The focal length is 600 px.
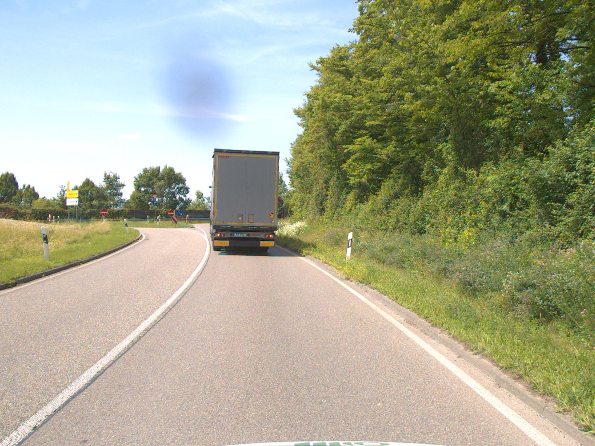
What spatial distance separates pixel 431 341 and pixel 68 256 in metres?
14.3

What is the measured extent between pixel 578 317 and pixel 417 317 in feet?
7.39

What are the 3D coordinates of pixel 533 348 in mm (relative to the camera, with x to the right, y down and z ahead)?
(2491, 1261, 6287)

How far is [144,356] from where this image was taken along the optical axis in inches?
261

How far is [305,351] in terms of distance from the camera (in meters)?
6.96

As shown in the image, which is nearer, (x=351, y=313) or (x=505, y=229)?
(x=351, y=313)

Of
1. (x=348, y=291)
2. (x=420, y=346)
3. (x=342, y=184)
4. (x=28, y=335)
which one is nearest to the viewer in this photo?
(x=420, y=346)

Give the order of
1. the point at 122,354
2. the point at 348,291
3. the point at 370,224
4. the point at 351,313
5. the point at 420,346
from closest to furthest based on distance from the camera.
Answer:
the point at 122,354 → the point at 420,346 → the point at 351,313 → the point at 348,291 → the point at 370,224

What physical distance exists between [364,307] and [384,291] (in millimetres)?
1268

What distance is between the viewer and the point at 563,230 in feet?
37.8

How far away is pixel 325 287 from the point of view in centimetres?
1351

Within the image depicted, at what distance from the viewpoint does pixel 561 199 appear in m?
11.3

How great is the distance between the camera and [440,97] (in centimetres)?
1833

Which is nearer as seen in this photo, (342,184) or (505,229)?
(505,229)

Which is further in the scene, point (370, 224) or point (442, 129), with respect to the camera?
point (370, 224)

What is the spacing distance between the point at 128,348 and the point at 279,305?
3974mm

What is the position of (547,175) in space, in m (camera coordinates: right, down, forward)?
(5.00, -0.90, 11.89)

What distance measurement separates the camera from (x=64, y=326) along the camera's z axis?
28.2ft

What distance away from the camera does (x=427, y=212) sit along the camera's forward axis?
69.9ft

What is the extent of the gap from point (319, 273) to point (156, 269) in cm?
479

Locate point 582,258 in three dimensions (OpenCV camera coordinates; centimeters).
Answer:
(415, 49, 865)

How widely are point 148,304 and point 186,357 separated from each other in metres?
3.99

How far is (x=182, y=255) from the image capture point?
23.3 meters
